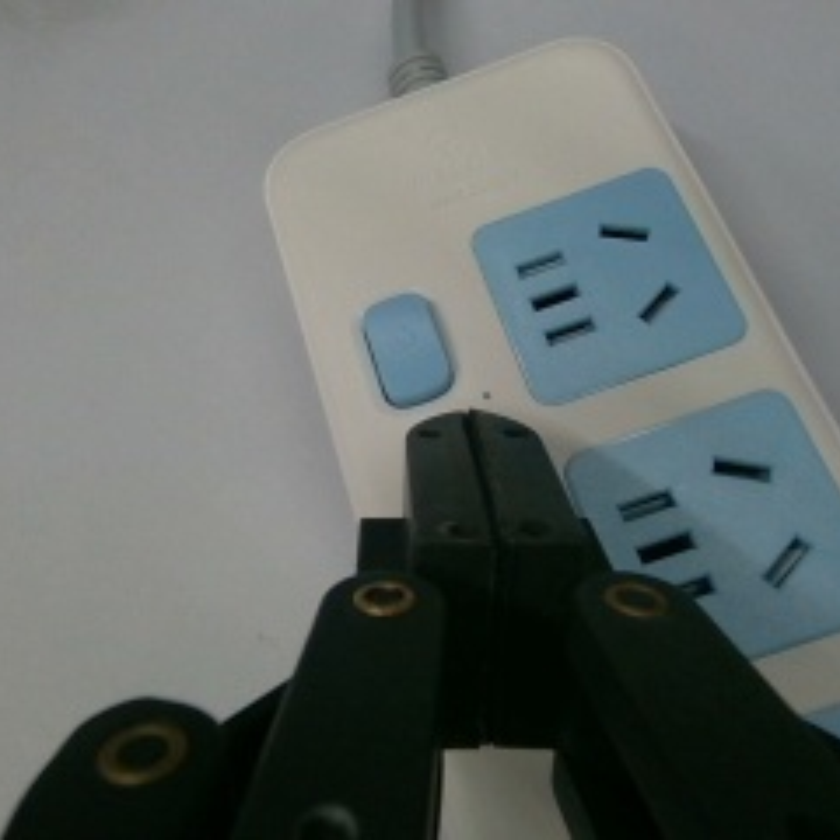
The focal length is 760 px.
### Estimate depth: the small light-blue rocker switch. (in centimetres) Tell me briefly. It may not be in the frame, in which case answer none.
The small light-blue rocker switch sits 12.0 centimeters from the camera.

